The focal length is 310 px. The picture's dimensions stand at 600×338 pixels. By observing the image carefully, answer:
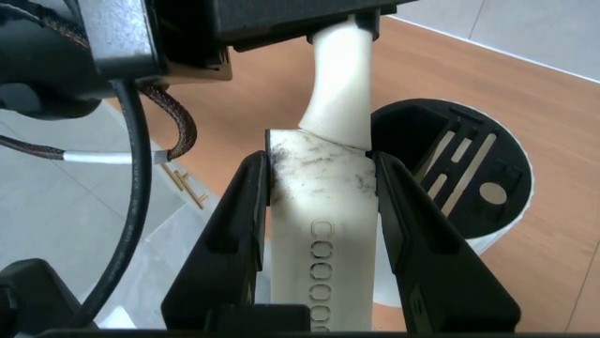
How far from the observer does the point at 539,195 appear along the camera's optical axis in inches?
17.77

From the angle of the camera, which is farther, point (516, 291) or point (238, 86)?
point (238, 86)

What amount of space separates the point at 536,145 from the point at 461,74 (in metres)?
0.220

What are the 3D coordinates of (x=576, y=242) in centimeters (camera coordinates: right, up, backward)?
(37.3, -9.9, -40.5)

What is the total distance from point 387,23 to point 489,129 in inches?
22.79

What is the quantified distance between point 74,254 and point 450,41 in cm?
133.2

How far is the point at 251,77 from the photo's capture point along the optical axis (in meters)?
0.716

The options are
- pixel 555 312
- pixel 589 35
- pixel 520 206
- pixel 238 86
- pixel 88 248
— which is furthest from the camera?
pixel 88 248

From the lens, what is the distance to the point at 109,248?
1150 mm

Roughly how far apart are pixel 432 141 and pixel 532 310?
257mm

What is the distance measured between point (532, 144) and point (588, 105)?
0.458 ft

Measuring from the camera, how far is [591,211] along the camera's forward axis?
16.93 inches

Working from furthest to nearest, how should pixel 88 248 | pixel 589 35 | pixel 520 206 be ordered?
pixel 88 248 > pixel 589 35 > pixel 520 206

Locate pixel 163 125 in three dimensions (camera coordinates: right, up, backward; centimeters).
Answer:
(-28.5, 9.2, -62.8)

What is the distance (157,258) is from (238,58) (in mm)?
1002

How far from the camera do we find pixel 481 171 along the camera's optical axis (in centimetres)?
25.5

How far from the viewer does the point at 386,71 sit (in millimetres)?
664

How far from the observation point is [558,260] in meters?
0.392

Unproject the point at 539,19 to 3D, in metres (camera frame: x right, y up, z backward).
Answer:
(0.423, 0.266, -0.529)

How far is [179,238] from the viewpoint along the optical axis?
4.506ft

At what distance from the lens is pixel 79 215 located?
99.8 centimetres

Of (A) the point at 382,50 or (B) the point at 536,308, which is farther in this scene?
(A) the point at 382,50

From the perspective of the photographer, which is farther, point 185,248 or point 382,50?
point 185,248
